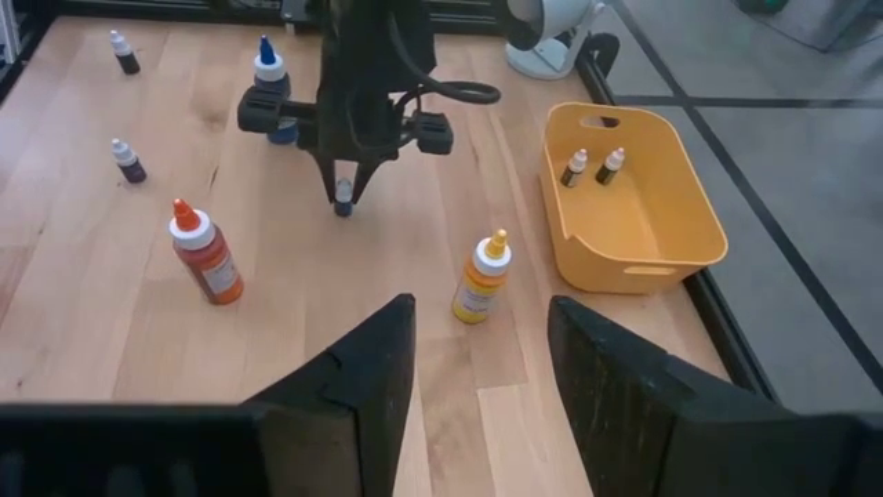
- Sweeping the orange bottle seen at <200, 243> farther from the yellow bottle seen at <483, 282>: fingers go on which side of the orange bottle seen at <200, 243>, left or right, in the camera view?
- right
- In a mirrored, selfie-style preview of this shot, which way from the orange bottle seen at <200, 243> is the yellow bottle seen at <483, 282>: right or left?
- left
